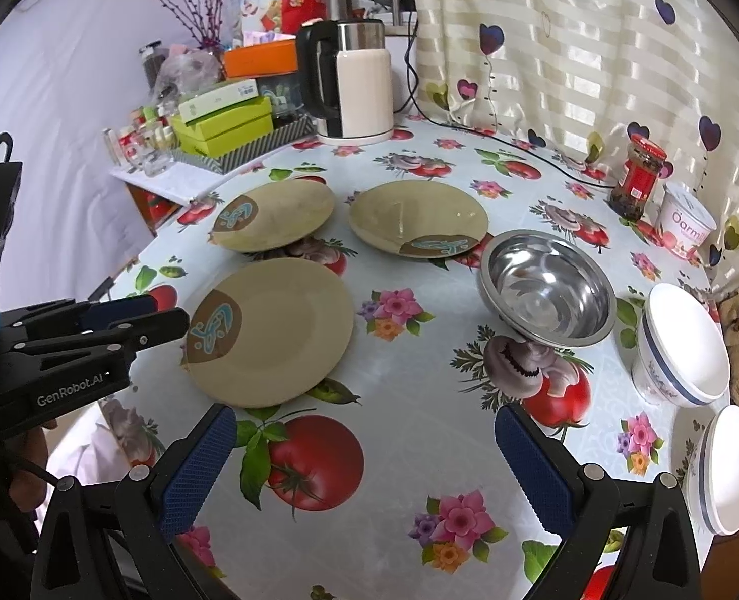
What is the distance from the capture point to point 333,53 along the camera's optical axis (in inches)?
15.06

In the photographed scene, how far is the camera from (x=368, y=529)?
152 mm

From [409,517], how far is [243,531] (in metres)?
0.109

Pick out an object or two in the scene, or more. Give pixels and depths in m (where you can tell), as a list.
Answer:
- yogurt tub (685,220)
- red-lidded jar (635,178)
- kettle (353,82): 0.415 m
- steel bowl (549,288): 0.262 m
- white bowl (683,346)
- flowered tablecloth (416,452): 0.184 m

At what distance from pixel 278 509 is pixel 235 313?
17.3 centimetres

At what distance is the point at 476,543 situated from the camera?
140 millimetres

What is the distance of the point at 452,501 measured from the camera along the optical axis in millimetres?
161

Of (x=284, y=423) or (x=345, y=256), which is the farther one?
(x=345, y=256)

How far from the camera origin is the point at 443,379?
0.217m

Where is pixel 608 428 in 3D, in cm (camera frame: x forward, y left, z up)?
(17.4, -18.8, -9.7)

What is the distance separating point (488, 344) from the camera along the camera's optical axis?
234mm

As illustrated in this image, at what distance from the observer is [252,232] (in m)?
0.336

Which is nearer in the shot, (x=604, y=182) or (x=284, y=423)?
(x=284, y=423)

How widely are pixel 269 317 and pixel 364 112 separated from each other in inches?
15.67

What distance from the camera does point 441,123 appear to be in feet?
1.922

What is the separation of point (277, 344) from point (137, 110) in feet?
3.428

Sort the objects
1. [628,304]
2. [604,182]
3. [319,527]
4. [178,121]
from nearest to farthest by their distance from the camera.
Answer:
1. [319,527]
2. [628,304]
3. [604,182]
4. [178,121]

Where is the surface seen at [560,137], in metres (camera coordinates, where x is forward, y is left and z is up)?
(0.458, -0.370, 0.321)
